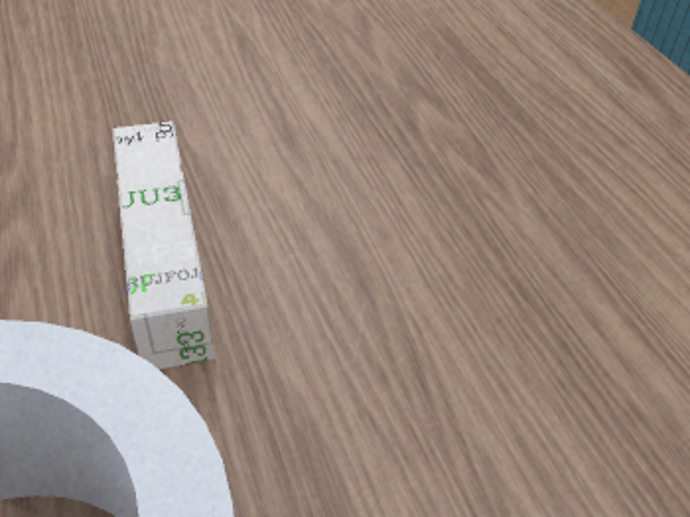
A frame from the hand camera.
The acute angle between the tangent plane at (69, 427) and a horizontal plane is 90°.
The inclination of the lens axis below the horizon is 44°.
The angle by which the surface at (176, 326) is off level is 90°.
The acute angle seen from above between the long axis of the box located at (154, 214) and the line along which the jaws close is 77°.
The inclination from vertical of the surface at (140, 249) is 90°.
